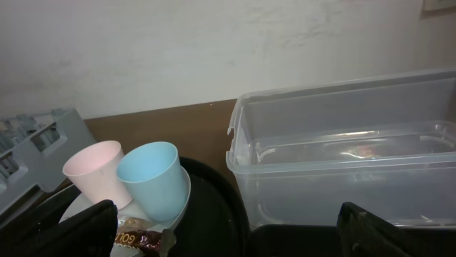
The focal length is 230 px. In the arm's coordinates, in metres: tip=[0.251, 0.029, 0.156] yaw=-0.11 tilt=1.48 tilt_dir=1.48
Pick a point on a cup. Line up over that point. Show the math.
Cup: at (149, 170)
Going straight down, the gripper lands: below the image
Gap right in the image ≈ -0.130 m
Gap up in the image ≈ 0.182 m
Image right, in the arm's axes = (cos(yaw), sin(yaw)) = (cos(-0.11), sin(-0.11)) = (0.994, -0.110)
Image up, in the arm's axes = (-sin(yaw), cos(yaw)) = (0.110, 0.994)
Move = gap right * image right + gap up * image up = -0.130 * (0.994, -0.110) + 0.182 * (0.110, 0.994) = (-0.109, 0.195) m
Target = tip + move = (0.251, 0.029) + (-0.109, 0.195) = (0.142, 0.224) m
Distance to move = sqrt((-0.109)^2 + 0.195^2) = 0.223 m
Lined up to begin with (within 0.02 m)? 0.223 >= 0.02, so no
